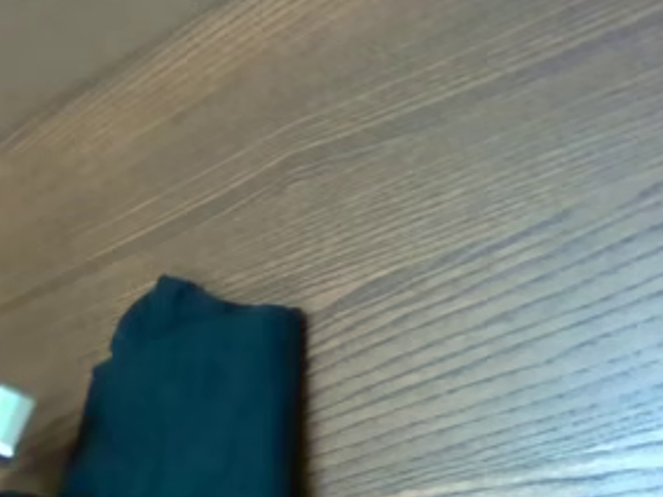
Of point 652,146 and point 85,481, which is a longer way from the camera?

point 85,481

the depth at point 40,10? (Unit: metres)

0.551

I'd like the distance from the camera to point 43,123. (Unit: metres)

0.637

